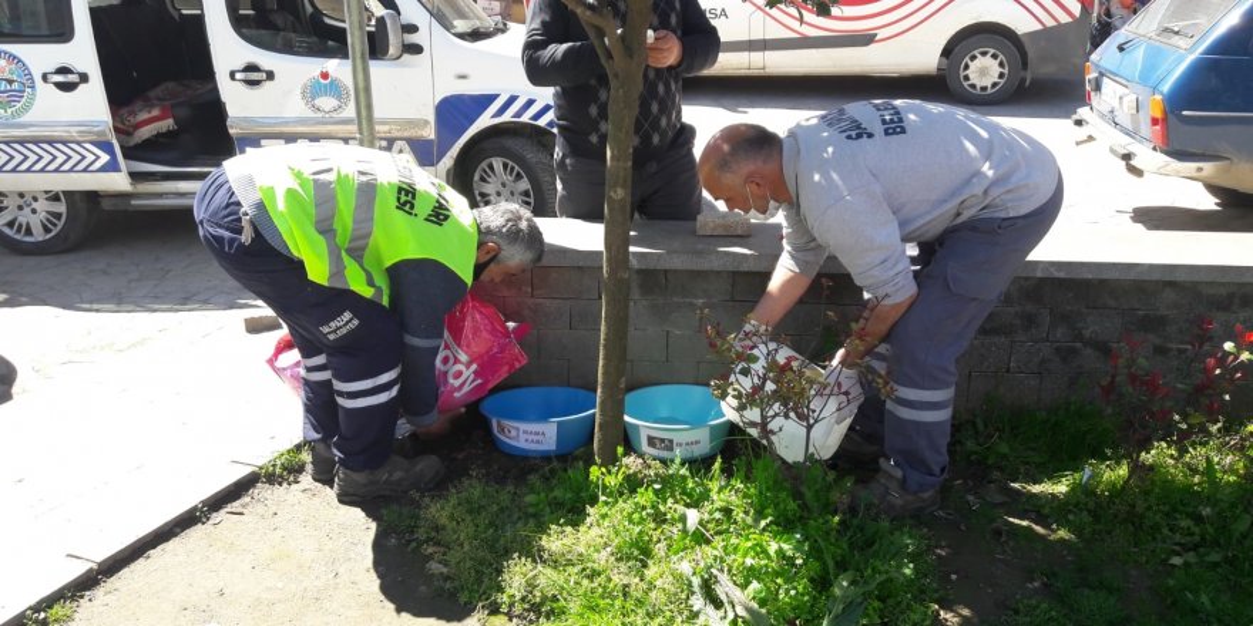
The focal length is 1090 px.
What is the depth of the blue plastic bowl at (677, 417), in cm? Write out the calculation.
Edge pixels: (624, 421), (729, 421)
Physical size ≈ 38.1 cm
Size in the image = 729 - 624 = 105 px
Distance = focal length × physical size / size in the image = 1090 × 38.1 / 105 = 395.5 cm
